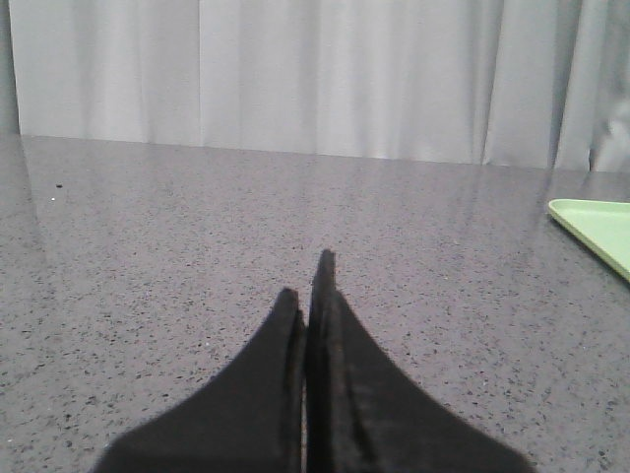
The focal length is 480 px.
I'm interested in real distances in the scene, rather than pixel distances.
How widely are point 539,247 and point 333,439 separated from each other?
420 mm

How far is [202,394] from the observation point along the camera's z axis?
0.235ft

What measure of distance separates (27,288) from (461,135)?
61.7 cm

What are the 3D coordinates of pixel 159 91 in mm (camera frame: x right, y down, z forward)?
(-238, -188, 740)

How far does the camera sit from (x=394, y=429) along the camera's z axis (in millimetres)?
65

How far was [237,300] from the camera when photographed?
325 mm

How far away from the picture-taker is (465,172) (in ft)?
2.312

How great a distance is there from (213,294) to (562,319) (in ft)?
0.770

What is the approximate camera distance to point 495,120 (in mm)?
731

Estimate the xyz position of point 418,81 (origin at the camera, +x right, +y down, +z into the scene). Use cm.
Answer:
(15.3, -19.8, 72.1)

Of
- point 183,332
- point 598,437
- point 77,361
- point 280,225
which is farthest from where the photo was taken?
point 280,225

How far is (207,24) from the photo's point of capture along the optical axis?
0.701 metres

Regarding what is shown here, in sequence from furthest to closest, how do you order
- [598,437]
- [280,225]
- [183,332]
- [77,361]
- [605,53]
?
[605,53] → [280,225] → [183,332] → [77,361] → [598,437]

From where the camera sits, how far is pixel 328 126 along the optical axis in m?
0.750

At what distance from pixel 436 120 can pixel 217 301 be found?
1.730 feet

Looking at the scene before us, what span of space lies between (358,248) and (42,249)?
254mm

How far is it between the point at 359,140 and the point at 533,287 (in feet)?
1.428

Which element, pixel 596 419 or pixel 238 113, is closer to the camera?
pixel 596 419

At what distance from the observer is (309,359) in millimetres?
110

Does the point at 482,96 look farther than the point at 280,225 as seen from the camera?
Yes

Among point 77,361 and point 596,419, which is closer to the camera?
point 596,419

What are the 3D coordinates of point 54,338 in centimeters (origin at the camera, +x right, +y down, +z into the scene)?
(-14.8, 7.0, 27.5)

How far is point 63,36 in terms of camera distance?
0.715m
